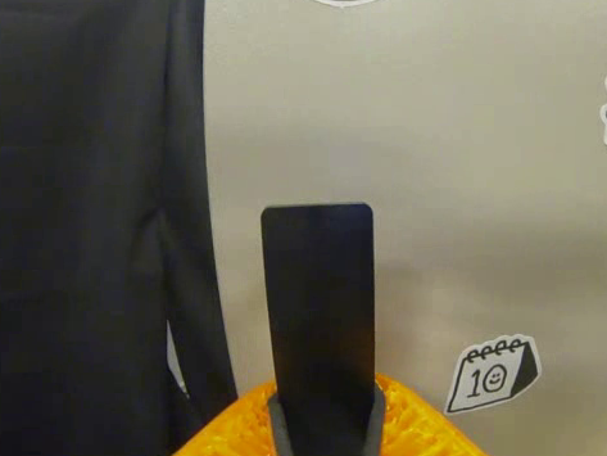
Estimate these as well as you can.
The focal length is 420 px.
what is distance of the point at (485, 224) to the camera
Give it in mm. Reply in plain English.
Maybe 136mm.
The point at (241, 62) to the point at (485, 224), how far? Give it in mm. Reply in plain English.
Roughly 112mm.
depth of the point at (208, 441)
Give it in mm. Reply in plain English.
I'd say 96mm.
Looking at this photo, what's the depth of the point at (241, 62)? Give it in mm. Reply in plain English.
Roughly 138mm.
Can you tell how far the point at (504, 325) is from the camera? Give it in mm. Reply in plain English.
139mm or so.
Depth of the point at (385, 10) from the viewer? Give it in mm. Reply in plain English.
About 132mm.
